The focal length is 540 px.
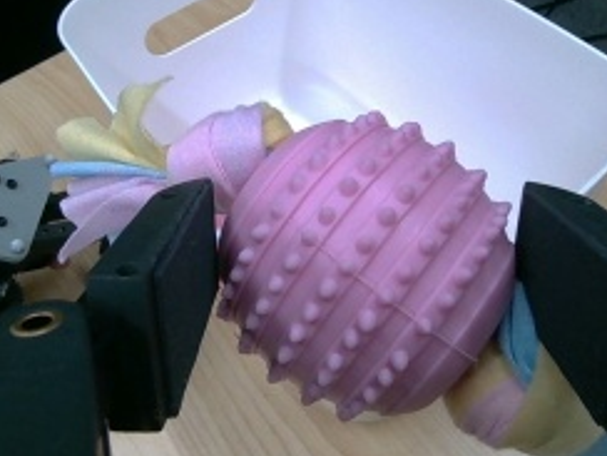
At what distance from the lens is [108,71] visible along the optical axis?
12.33 inches

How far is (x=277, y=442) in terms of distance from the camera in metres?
0.300

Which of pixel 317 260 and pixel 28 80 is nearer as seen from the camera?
pixel 317 260

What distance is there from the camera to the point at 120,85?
326 mm

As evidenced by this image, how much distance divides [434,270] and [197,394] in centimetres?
26.1

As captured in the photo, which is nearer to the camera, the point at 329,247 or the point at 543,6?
the point at 329,247

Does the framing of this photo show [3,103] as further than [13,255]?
Yes

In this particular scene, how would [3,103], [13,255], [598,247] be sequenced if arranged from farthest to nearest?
[3,103] > [13,255] > [598,247]

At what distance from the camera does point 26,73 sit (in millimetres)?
487

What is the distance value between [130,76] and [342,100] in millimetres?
158

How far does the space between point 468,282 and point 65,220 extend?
0.951 feet

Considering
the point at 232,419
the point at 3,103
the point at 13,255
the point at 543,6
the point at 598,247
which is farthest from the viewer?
the point at 543,6

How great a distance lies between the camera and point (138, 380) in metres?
0.074

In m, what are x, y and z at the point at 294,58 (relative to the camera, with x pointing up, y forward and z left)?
(0.131, 0.413, 0.007)

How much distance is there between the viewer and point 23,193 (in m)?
0.252

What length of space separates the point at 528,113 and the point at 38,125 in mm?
380

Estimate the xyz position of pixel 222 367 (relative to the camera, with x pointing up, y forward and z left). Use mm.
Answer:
(-82, 325, 47)

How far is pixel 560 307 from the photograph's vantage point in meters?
0.084

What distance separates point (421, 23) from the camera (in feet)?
1.010

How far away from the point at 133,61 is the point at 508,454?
31.1 centimetres

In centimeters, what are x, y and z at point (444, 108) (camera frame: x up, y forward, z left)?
(7.4, 33.1, -8.8)

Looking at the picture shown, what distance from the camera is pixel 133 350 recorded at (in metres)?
0.072

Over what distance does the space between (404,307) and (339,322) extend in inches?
0.42
